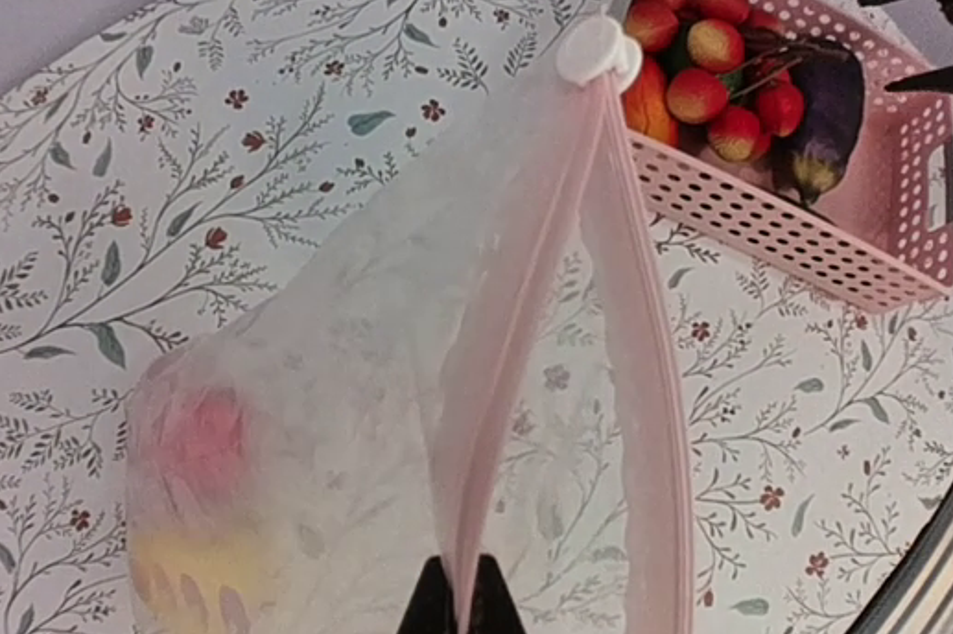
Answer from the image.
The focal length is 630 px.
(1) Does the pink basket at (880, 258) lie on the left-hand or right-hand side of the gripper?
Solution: Right, I think.
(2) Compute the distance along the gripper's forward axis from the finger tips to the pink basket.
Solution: I'd say 0.241 meters.
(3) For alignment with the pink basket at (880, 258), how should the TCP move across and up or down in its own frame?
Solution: Move the gripper 0.264 meters to the right and 0.055 meters down.
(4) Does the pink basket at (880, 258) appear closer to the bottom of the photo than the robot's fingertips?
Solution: No.
